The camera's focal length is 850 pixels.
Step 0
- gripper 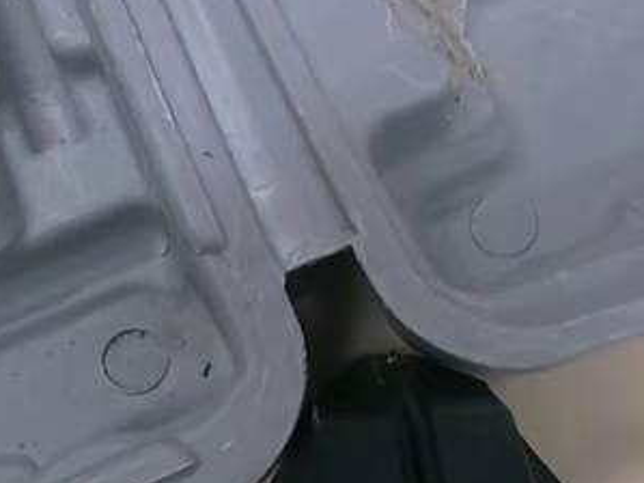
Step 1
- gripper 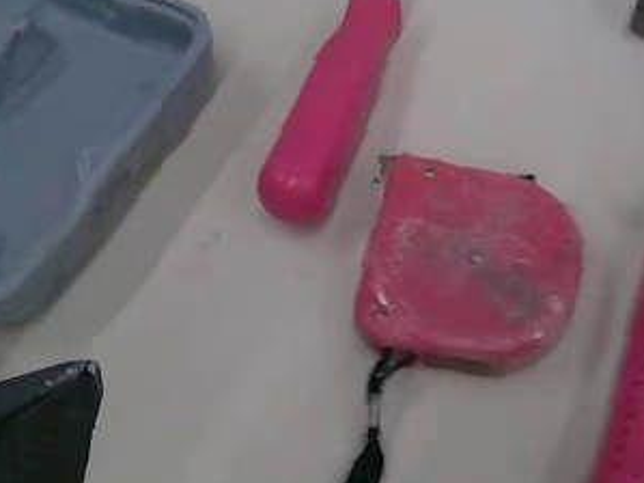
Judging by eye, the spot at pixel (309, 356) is 0.240 m from the camera.
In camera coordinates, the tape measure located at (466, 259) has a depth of 0.235 m.
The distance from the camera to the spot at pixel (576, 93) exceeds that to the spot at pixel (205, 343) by 0.039 m.
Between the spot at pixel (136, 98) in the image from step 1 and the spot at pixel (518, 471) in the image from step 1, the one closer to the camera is the spot at pixel (518, 471) in the image from step 1.
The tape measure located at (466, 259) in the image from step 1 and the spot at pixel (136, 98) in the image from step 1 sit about 0.121 m from each other.
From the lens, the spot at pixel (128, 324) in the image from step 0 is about 0.099 m away.
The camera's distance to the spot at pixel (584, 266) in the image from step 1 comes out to 0.250 m.
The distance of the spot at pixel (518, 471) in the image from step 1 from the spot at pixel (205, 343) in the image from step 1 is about 0.094 m.
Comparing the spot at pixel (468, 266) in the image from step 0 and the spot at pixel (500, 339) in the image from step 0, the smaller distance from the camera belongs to the spot at pixel (500, 339) in the image from step 0.
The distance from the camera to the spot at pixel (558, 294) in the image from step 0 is 0.086 m.
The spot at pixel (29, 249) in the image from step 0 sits 0.096 m from the camera.
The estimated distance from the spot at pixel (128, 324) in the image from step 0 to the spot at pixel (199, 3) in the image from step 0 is 0.038 m.
